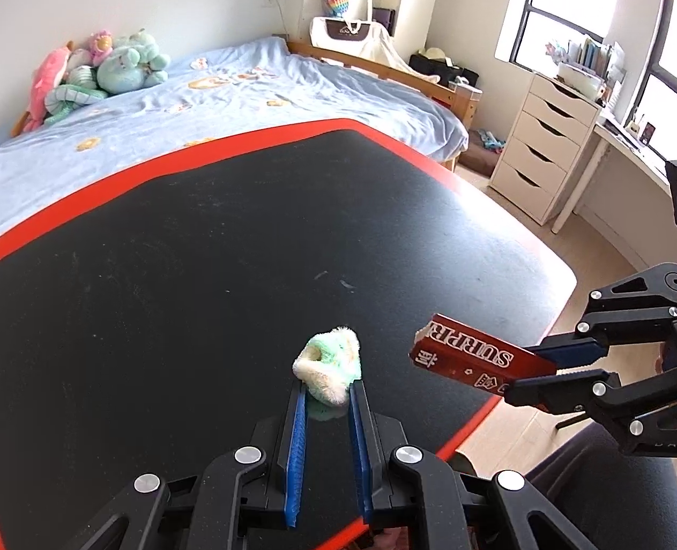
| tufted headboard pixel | no tufted headboard visible |
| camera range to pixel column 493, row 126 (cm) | 189.3 |
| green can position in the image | no green can in this image |
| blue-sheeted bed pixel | column 228, row 94 |
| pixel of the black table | column 195, row 249 |
